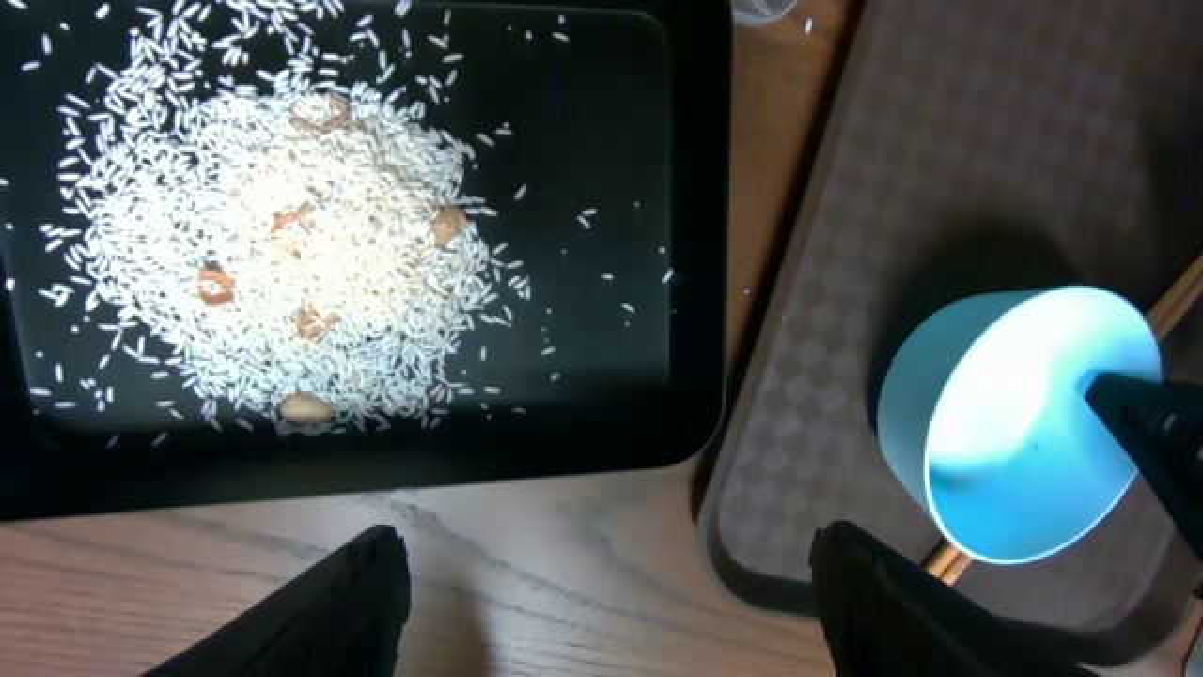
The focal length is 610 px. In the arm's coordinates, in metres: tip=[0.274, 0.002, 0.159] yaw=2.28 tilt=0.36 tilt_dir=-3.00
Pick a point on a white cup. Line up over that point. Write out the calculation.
White cup: at (1008, 461)
Where the gripper would land: (524, 360)
Error right in the picture ≈ 0.229 m
Error up in the picture ≈ -0.052 m
Picture right, in the arm's axes = (cos(yaw), sin(yaw)) = (cos(2.28), sin(2.28)) = (-0.651, 0.759)
Picture up, in the arm's axes = (-sin(yaw), cos(yaw)) = (-0.759, -0.651)
Move = error right × picture right + error up × picture up = 0.229 × (-0.651, 0.759) + (-0.052) × (-0.759, -0.651) = (-0.110, 0.208) m
Target = tip + move = (0.274, 0.002) + (-0.110, 0.208) = (0.164, 0.210) m
Distance to move = √((-0.110)² + 0.208²) = 0.235 m
Lined up before moving (within 0.02 m)? 0.235 ≥ 0.02, so no
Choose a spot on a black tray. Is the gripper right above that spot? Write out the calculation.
Black tray: at (611, 100)
Where the gripper would land: (524, 360)
Error right in the picture ≈ 0.035 m
Error up in the picture ≈ 0.106 m
Picture right, in the arm's axes = (cos(yaw), sin(yaw)) = (cos(2.28), sin(2.28)) = (-0.651, 0.759)
Picture up, in the arm's axes = (-sin(yaw), cos(yaw)) = (-0.759, -0.651)
Move = error right × picture right + error up × picture up = 0.035 × (-0.651, 0.759) + 0.106 × (-0.759, -0.651) = (-0.103, -0.042) m
Target = tip + move = (0.274, 0.002) + (-0.103, -0.042) = (0.171, -0.040) m
Distance to move = √((-0.103)² + (-0.042)²) = 0.111 m
Lined up (within 0.02 m)? 0.111 ≥ 0.02, so no
